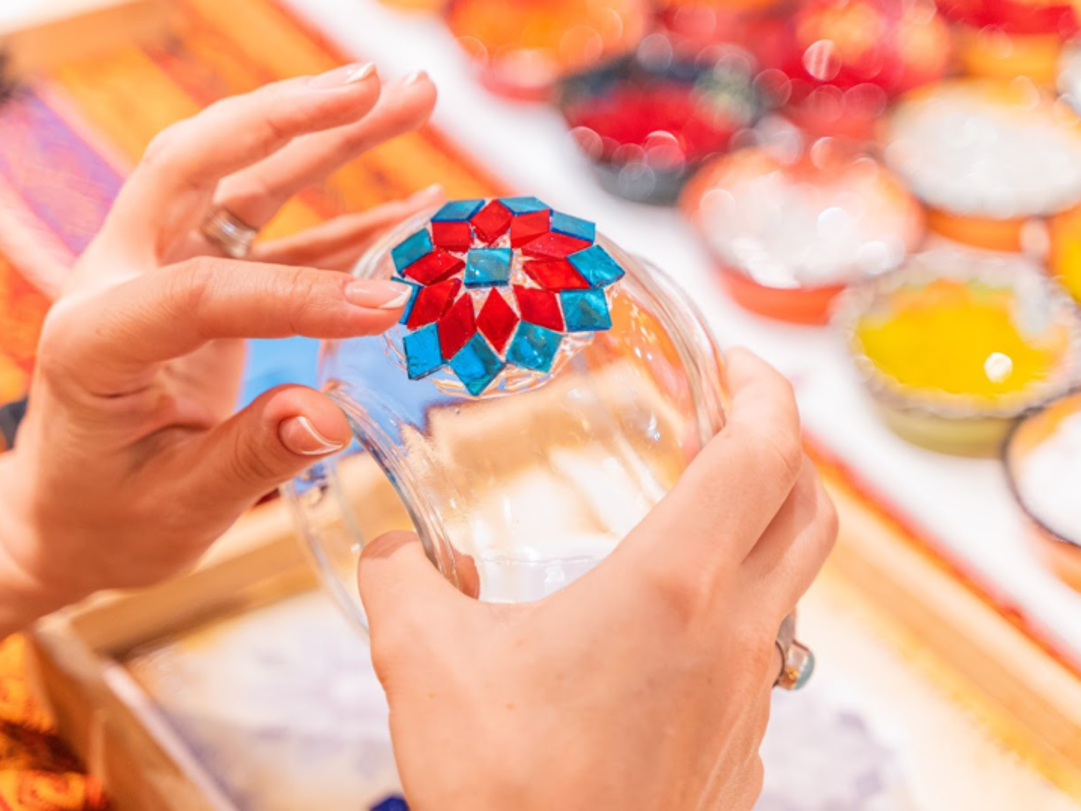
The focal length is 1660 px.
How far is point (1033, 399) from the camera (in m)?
0.540
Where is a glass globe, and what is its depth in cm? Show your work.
Pixel: (508, 402)
Edge pixels: (321, 571), (661, 273)
Size in pixels = sqrt((661 - 321)^2 + (571 - 273)^2) = 452 px
True size ≈ 10.0 cm
Distance from the camera = focal length * true size / size in pixels = 1660 * 10.0 / 452 = 36.7 cm
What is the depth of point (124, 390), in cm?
39.8
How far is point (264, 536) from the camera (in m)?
0.485
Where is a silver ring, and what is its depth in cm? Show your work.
Pixel: (792, 658)
Edge pixels: (789, 614), (797, 689)
Size in pixels = sqrt((797 - 789)^2 + (689 - 614)^2) = 75 px
True size ≈ 1.8 cm
Distance from the camera = focal length * true size / size in pixels = 1660 * 1.8 / 75 = 39.8 cm
